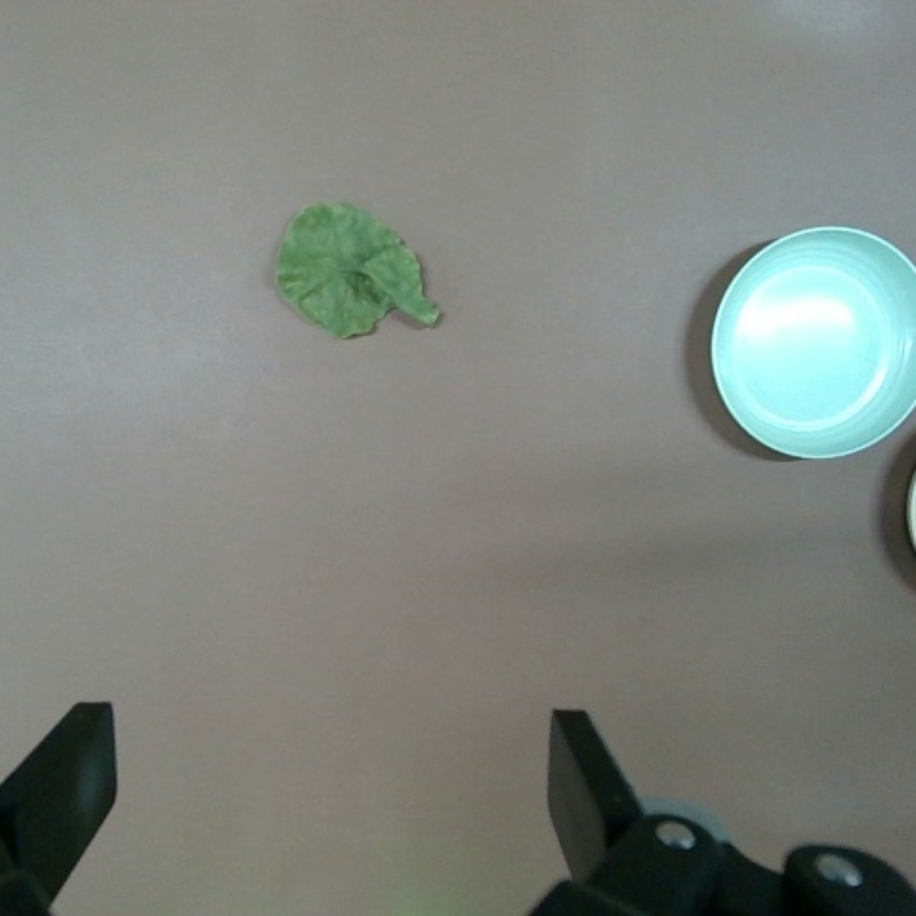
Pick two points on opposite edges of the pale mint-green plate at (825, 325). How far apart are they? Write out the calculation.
Actual size ≈ 19.8 cm
Edge pixels: (824, 228), (824, 457)
Apparent size = 457 - 228 = 229 px
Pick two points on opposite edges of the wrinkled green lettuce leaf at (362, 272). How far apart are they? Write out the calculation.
Actual size ≈ 10.0 cm
Edge pixels: (315, 321), (397, 238)
Apparent size = sqrt((397 - 315)^2 + (321 - 238)^2) = 117 px
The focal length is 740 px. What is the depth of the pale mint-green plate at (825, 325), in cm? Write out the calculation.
Depth = focal length * actual size / apparent size = 740 * 19.8 / 229 = 64.0 cm
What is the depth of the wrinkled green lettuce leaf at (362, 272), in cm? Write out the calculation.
Depth = focal length * actual size / apparent size = 740 * 10.0 / 117 = 63.2 cm
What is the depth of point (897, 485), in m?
0.676
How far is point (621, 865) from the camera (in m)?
0.098
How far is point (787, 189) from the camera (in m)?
0.648
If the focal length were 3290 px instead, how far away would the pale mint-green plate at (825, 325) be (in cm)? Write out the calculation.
Depth = focal length * actual size / apparent size = 3290 * 19.8 / 229 = 284.5 cm
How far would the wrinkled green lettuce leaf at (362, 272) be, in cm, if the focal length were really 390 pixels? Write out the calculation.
Depth = focal length * actual size / apparent size = 390 * 10.0 / 117 = 33.3 cm
